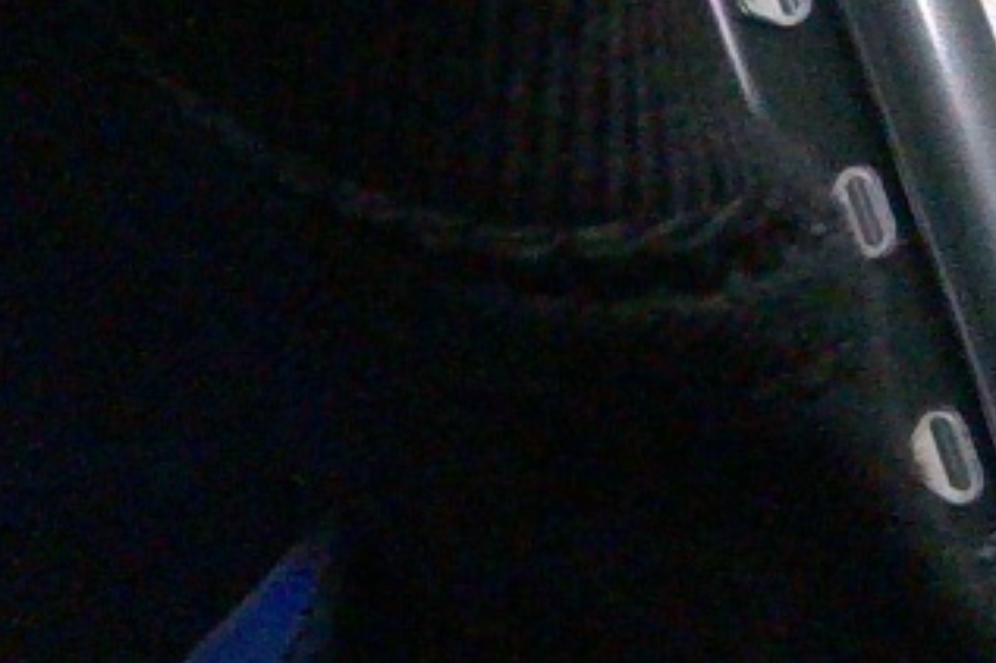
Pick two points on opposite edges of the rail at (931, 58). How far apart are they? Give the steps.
Physical size ≈ 2.3 cm
Endpoints: (872, 81), (990, 37)
Size in the image = √((990 - 872)² + (81 - 37)²) = 126 px
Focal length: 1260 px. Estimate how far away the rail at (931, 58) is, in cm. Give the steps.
Distance from the camera = focal length × physical size / size in the image = 1260 × 2.3 / 126 = 23.0 cm
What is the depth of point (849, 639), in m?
0.075
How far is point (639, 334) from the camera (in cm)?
6.4
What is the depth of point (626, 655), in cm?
7.3
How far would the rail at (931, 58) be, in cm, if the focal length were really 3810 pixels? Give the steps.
Distance from the camera = focal length × physical size / size in the image = 3810 × 2.3 / 126 = 69.5 cm
